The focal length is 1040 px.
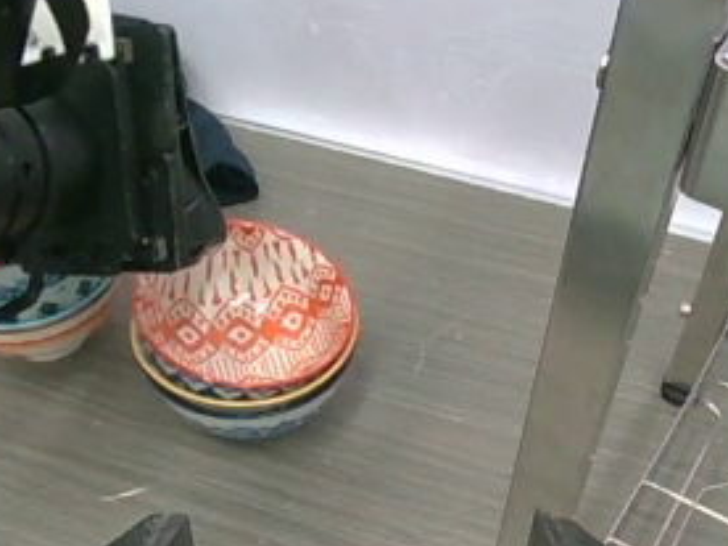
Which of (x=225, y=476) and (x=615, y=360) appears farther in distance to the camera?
(x=225, y=476)

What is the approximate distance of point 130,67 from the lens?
421 mm

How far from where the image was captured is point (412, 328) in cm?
65.1

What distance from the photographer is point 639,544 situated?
53.2 cm

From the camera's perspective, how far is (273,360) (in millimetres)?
542

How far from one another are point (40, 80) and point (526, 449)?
212mm

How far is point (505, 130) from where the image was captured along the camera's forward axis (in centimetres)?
75.0

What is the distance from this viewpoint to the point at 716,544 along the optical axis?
531 mm

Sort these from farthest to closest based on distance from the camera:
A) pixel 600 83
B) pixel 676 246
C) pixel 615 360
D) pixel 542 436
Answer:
1. pixel 676 246
2. pixel 542 436
3. pixel 615 360
4. pixel 600 83

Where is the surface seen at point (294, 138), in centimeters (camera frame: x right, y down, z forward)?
(-5.2, -9.8, 79.8)

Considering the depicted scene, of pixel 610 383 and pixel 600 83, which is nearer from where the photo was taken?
pixel 600 83

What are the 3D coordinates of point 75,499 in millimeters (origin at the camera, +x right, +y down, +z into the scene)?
(-158, 124, 557)

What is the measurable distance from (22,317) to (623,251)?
40.9 centimetres

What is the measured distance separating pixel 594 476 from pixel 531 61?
29.1 cm

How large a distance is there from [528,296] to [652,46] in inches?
18.69

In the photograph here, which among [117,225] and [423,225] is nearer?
[117,225]

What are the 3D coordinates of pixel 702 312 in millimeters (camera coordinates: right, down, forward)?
(182, 22, 558)

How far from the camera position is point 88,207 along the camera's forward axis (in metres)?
0.418

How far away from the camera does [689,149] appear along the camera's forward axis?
0.210 metres

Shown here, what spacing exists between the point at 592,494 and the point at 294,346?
0.595ft

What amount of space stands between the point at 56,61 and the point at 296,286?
0.804 ft

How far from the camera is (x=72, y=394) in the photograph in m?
0.613

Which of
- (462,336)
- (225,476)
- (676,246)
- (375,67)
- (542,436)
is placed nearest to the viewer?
(542,436)
